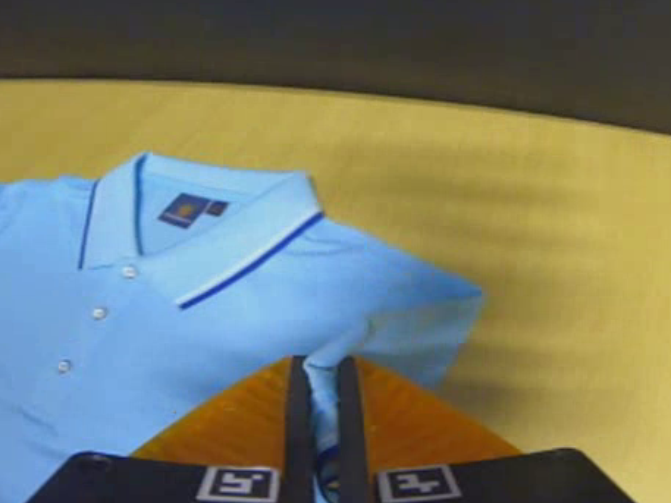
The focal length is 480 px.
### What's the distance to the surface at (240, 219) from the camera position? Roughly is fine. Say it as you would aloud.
thirty centimetres

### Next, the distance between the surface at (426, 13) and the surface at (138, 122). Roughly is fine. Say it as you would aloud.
thirty centimetres

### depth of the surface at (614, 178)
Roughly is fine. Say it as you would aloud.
thirty-one centimetres

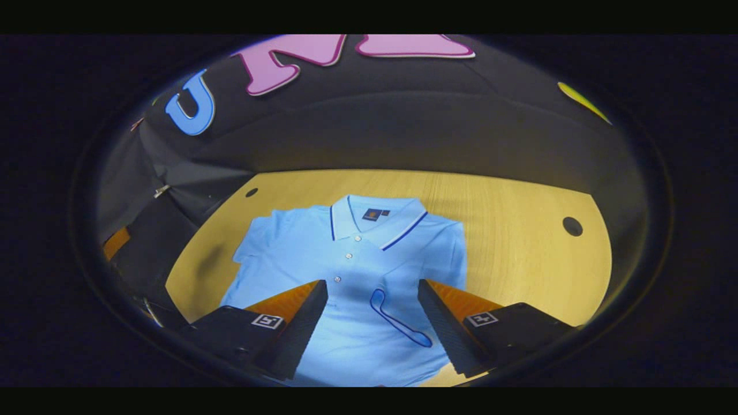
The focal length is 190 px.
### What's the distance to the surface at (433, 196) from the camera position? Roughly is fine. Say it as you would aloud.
thirty-six centimetres

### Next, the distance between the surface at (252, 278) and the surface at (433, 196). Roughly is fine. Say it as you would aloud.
forty-one centimetres

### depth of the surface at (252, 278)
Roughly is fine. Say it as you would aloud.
twenty-eight centimetres

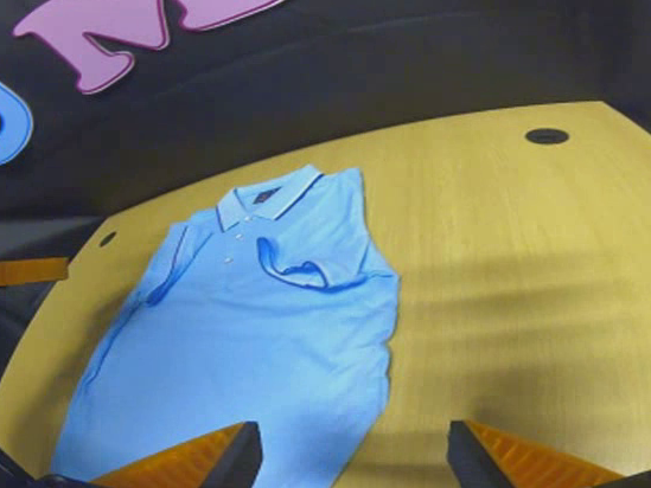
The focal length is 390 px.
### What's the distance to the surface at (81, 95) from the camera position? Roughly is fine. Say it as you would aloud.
fifty-one centimetres

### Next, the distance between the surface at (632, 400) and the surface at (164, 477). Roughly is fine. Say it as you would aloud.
twenty-six centimetres

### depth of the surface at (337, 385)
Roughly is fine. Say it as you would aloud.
twenty-seven centimetres

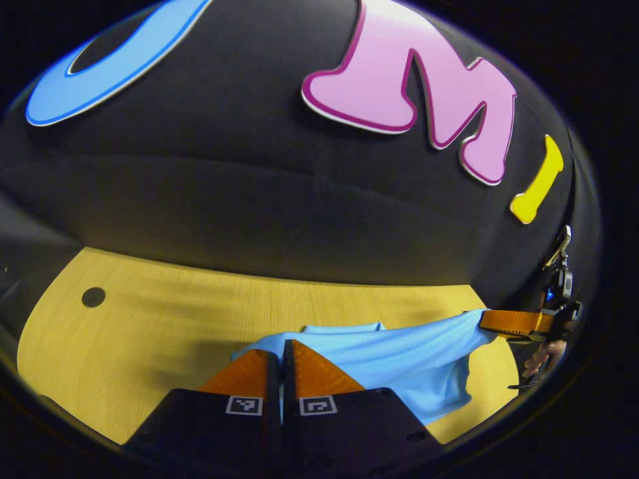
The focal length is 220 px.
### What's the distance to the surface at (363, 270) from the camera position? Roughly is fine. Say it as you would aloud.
thirty-nine centimetres

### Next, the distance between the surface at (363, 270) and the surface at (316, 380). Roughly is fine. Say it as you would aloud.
thirty-two centimetres

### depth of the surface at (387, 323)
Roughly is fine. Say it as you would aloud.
thirty-seven centimetres

